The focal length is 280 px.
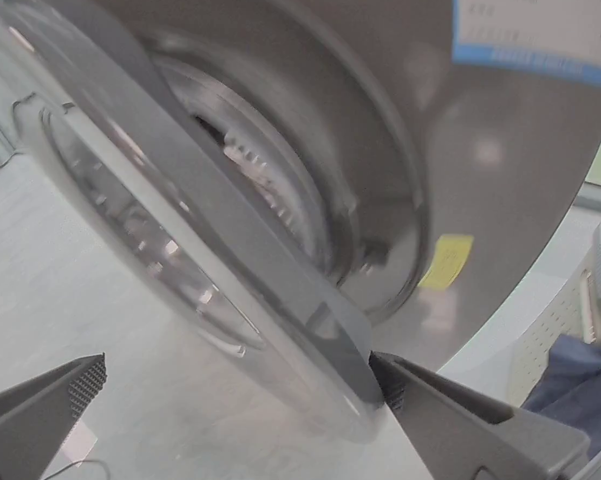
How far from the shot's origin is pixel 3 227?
1.150 meters

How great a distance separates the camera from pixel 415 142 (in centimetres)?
12.3

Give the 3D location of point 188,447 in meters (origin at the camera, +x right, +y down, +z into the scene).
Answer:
(-0.210, 0.449, 0.494)

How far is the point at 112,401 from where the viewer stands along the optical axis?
0.552 metres

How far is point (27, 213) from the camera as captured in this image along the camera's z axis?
120.7 centimetres

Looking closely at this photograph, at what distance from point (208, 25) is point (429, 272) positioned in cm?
19.3

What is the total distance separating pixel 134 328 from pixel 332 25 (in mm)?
833

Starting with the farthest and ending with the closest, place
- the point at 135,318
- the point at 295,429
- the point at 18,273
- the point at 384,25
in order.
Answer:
the point at 18,273 > the point at 135,318 > the point at 295,429 > the point at 384,25

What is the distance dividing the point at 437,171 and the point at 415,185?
0.046 feet

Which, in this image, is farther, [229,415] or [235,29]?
[229,415]

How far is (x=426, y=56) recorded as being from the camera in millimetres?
93

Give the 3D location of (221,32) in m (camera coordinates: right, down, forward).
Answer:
(-0.032, -0.097, 0.108)

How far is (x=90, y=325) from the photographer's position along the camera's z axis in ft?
2.296

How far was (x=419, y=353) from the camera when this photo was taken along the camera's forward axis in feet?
0.949

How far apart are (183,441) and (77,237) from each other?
0.990 m

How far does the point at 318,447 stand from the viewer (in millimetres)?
493

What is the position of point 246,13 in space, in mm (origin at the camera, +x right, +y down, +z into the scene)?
(-18, -97, 97)

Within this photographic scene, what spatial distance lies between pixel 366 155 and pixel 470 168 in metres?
0.049

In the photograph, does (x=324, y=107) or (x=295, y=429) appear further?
(x=295, y=429)

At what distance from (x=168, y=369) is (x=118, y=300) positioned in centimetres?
31.1

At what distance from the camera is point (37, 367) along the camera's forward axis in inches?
23.46

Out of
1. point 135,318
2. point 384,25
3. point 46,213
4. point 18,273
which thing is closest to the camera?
point 384,25

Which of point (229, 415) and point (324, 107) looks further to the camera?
point (229, 415)
